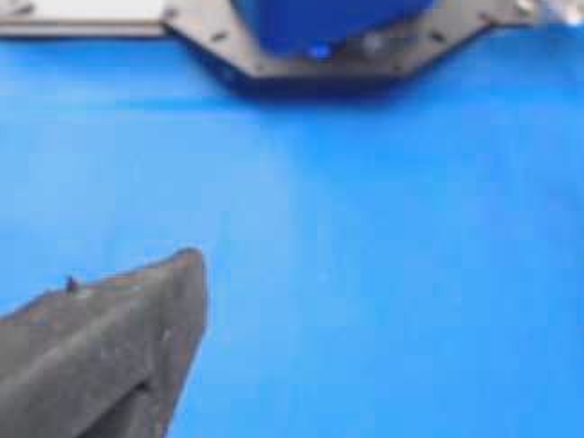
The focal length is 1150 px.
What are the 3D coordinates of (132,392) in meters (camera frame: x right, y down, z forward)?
(-0.020, 0.022, 0.145)

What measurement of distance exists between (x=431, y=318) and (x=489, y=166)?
11.4 cm

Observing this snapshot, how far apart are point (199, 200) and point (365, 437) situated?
0.567 ft

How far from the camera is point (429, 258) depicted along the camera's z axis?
57.8cm

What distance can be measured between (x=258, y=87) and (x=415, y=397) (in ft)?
0.759

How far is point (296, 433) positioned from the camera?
50.6 cm

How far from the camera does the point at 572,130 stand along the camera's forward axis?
25.33 inches

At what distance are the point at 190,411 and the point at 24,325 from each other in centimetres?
39.7

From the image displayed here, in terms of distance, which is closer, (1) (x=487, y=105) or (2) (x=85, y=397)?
(2) (x=85, y=397)

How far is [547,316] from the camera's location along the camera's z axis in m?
0.549

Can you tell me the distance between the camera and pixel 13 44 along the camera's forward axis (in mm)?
704

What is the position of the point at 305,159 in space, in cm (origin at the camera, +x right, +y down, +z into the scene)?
(0.7, -3.3, 63.2)

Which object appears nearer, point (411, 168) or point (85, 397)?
point (85, 397)

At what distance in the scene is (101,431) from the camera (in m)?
0.143

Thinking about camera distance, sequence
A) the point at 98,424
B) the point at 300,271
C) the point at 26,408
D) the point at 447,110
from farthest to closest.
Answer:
1. the point at 447,110
2. the point at 300,271
3. the point at 98,424
4. the point at 26,408

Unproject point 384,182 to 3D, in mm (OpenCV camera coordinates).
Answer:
(50, -19, 617)

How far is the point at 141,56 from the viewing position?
69.1 cm

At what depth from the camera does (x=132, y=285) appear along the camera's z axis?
0.472 feet

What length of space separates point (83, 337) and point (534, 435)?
406mm

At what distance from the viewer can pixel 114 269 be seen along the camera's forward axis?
582 mm

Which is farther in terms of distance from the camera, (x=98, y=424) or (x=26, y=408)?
(x=98, y=424)

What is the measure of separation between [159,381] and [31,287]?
440mm

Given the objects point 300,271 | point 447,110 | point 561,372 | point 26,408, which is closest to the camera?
point 26,408
